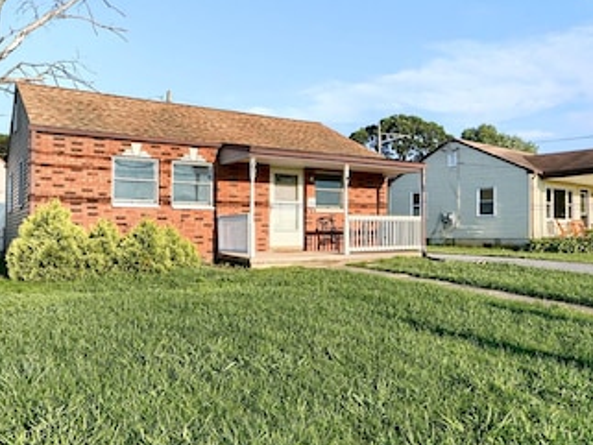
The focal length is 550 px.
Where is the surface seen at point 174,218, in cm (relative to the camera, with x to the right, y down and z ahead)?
(-306, -4, 1521)

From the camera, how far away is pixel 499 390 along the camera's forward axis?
12.1 ft

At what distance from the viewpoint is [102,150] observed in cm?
1477

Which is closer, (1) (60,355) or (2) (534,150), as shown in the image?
(1) (60,355)

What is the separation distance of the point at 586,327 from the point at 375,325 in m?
2.47

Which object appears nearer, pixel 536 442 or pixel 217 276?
pixel 536 442

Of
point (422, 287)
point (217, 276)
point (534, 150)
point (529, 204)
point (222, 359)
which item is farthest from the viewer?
point (534, 150)

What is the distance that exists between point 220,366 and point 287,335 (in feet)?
3.99

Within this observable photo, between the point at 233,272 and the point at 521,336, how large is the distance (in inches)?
309

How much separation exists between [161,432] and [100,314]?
431 centimetres

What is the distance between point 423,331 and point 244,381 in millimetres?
2423

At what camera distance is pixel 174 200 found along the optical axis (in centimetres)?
1532

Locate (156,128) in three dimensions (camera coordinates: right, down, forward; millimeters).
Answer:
(-3597, -2459, 15812)

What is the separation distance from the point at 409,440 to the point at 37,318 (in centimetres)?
551

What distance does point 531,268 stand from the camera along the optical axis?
465 inches

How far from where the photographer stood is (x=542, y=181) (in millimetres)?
21746

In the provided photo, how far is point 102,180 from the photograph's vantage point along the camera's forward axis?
14.8m

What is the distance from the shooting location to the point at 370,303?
7679mm

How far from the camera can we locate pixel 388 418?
3.25 meters

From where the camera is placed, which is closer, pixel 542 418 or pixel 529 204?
pixel 542 418

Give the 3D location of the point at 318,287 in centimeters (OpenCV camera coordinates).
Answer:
(43, 115, 961)

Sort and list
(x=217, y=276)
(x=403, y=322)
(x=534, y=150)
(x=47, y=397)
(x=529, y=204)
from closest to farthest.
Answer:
(x=47, y=397) < (x=403, y=322) < (x=217, y=276) < (x=529, y=204) < (x=534, y=150)

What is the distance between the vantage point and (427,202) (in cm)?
2515
